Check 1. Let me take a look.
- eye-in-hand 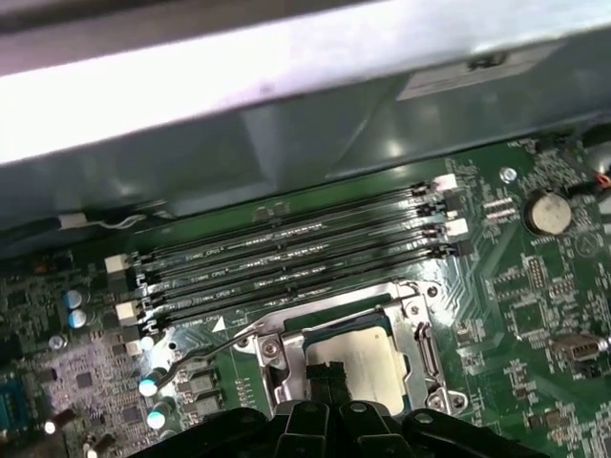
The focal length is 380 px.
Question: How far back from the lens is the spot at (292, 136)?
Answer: approx. 9.3cm

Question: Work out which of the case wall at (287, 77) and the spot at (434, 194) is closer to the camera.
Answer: the case wall at (287, 77)

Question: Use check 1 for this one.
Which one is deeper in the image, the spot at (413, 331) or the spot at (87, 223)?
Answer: the spot at (413, 331)

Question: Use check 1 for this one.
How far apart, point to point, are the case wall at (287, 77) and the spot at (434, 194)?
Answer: approx. 12.6cm

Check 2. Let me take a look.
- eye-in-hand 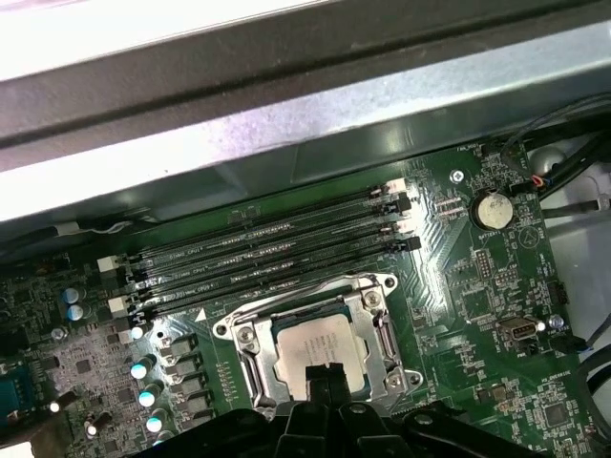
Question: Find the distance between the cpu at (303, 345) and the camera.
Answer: approx. 19.7cm

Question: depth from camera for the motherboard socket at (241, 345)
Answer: approx. 19.8cm

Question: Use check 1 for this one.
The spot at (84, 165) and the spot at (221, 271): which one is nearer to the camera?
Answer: the spot at (84, 165)

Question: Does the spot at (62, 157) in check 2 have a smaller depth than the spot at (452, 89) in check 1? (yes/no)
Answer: yes

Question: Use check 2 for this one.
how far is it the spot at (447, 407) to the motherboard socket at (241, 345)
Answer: approx. 11.8cm

